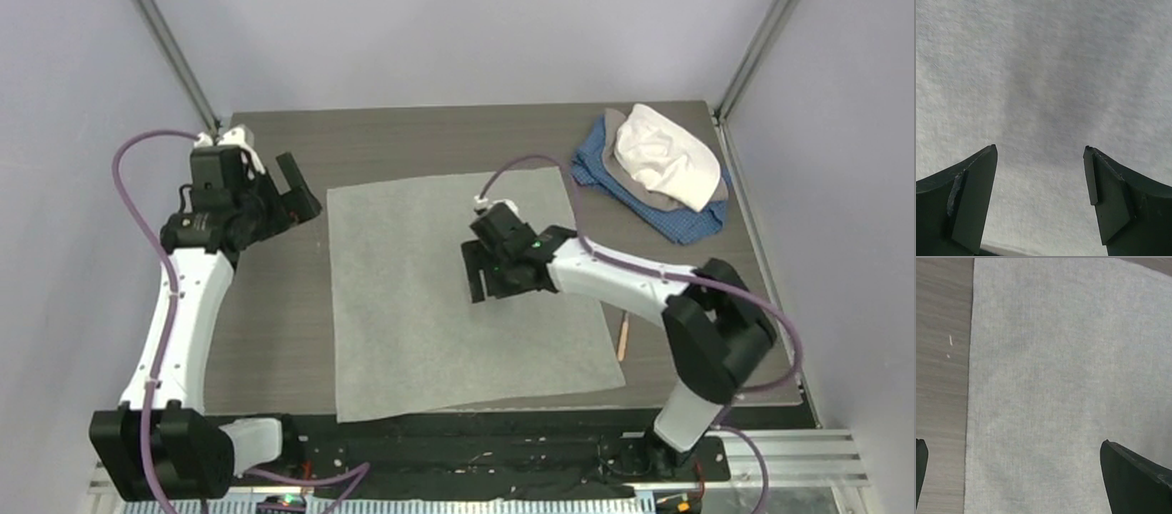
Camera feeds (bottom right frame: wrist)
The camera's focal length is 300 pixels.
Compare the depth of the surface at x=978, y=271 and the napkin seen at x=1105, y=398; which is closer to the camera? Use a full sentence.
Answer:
Of the surface at x=978, y=271 and the napkin seen at x=1105, y=398, nearest the camera position is the surface at x=978, y=271.
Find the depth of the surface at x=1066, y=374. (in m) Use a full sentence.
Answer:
The surface at x=1066, y=374 is at a depth of 0.393 m.
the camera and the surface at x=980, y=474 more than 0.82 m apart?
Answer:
Nope.
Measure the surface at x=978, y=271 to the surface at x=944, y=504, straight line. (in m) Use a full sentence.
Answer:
The straight-line distance between the surface at x=978, y=271 and the surface at x=944, y=504 is 0.268 m.
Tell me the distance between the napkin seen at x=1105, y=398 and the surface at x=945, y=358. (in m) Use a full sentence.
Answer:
Taking depth into account, the napkin seen at x=1105, y=398 and the surface at x=945, y=358 are 0.215 m apart.
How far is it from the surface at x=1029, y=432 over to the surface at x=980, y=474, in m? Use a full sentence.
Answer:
Going straight from the surface at x=1029, y=432 to the surface at x=980, y=474 covers 0.079 m.
